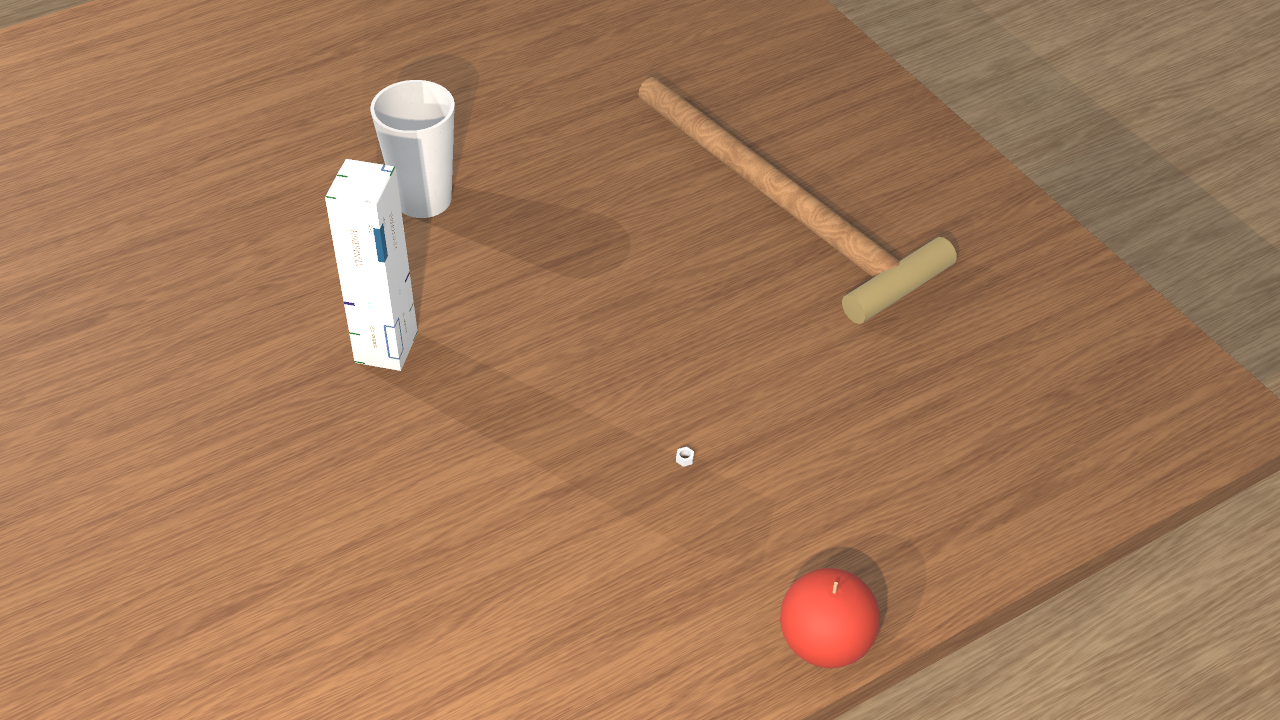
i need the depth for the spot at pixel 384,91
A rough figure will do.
1.4 m

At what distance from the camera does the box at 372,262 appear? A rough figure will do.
1.2 m

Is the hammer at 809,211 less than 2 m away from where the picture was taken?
Yes

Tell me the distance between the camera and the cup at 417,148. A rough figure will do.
1.4 m

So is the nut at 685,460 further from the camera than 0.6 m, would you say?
Yes

